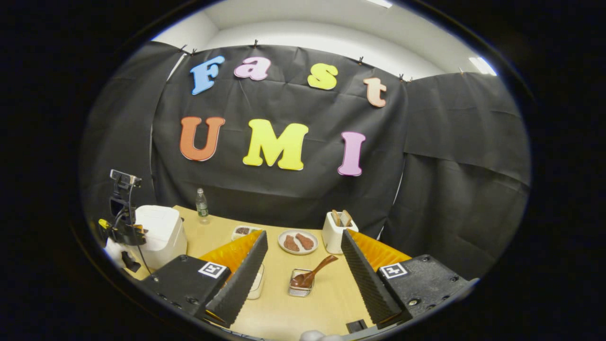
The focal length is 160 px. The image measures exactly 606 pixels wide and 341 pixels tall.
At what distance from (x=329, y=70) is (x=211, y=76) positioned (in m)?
0.830

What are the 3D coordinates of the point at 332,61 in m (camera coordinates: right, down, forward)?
(0.212, -0.977, 0.853)

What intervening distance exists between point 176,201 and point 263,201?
2.048ft

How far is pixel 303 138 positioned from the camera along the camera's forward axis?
35.65 inches

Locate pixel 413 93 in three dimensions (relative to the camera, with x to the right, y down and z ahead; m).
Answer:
(0.979, -0.814, 0.916)

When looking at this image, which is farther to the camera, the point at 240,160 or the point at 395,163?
the point at 395,163

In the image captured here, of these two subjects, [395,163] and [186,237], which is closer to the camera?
[186,237]

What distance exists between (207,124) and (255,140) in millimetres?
336

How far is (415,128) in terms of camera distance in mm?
918

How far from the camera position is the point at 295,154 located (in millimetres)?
906

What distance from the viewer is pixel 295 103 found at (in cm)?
85.3

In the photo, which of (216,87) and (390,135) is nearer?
(216,87)

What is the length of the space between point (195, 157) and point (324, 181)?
2.663 feet

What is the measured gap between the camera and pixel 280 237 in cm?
69.6

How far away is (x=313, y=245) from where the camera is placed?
66.1 cm

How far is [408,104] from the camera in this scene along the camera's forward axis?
990 mm

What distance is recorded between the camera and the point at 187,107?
661mm
